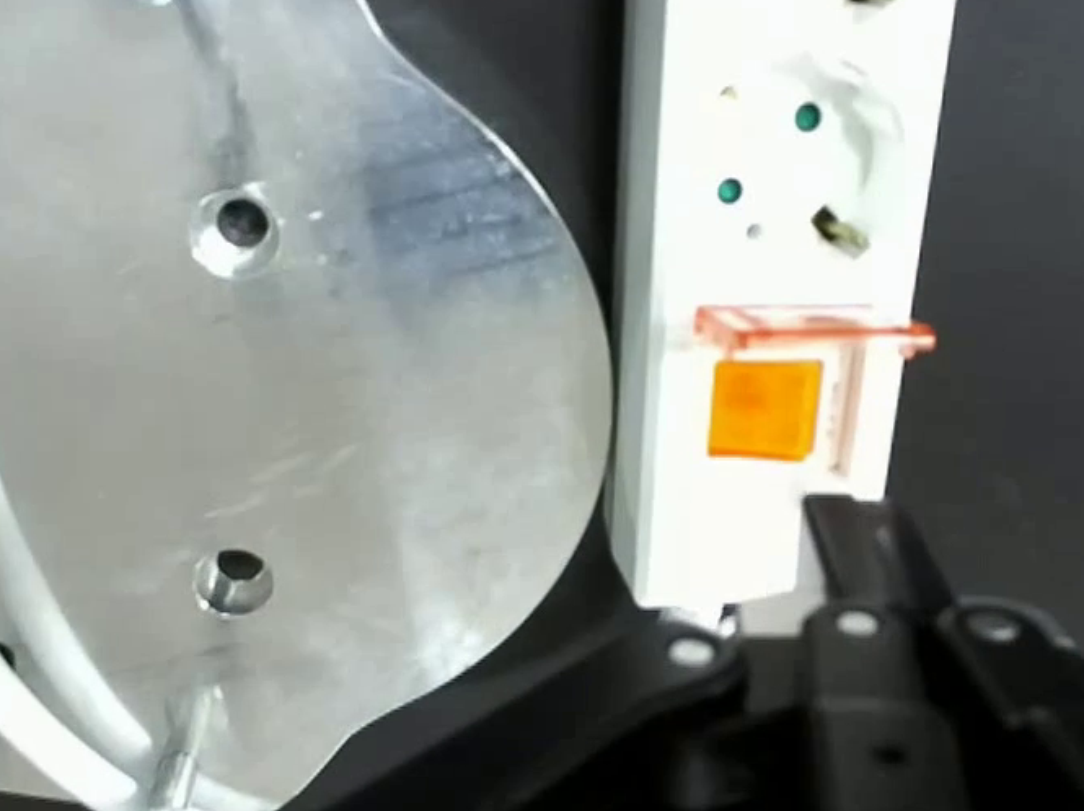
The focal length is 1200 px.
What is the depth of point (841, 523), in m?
0.159
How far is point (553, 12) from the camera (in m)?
0.223
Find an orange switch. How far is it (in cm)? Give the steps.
Pixel: (763, 391)
Opposite edges: (713, 405), (817, 412)
Apparent size = √((817 - 713)² + (412 - 405)²) = 104 px
Physical size ≈ 2.0 cm
Distance from the camera = focal length · physical size / apparent size = 1200 · 2.0 / 104 = 23.1 cm
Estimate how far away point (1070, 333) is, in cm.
26.8
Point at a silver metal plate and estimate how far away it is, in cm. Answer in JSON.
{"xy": [330, 411], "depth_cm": 23.0}
